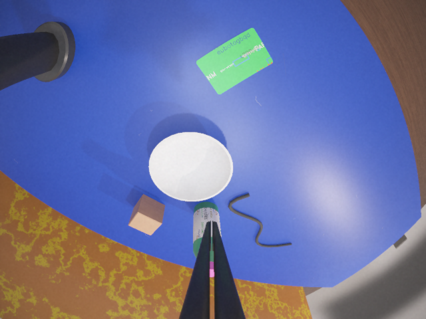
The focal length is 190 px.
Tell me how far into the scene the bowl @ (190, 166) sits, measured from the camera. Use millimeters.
300 millimeters

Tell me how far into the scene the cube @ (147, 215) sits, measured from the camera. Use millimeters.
301 millimeters

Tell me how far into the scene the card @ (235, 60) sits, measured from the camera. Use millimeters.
222 millimeters

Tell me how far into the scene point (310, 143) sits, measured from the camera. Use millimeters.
293 millimeters

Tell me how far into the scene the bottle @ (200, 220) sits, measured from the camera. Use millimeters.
312 millimeters

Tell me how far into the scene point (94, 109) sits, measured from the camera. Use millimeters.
242 millimeters

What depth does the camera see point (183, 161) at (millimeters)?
294 millimeters

